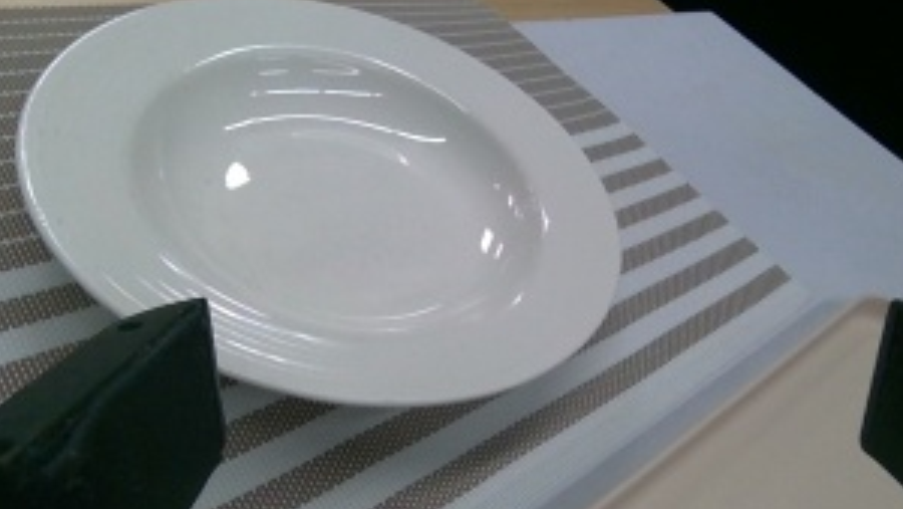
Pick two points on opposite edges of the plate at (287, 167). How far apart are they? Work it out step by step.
Real size ~ 20.3 cm
Edge pixels: (21, 115), (612, 284)
Size in the image = sqrt((612 - 21)**2 + (284 - 115)**2) = 615 px
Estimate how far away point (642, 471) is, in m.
0.220
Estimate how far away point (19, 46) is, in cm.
27.1
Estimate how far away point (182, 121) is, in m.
0.246
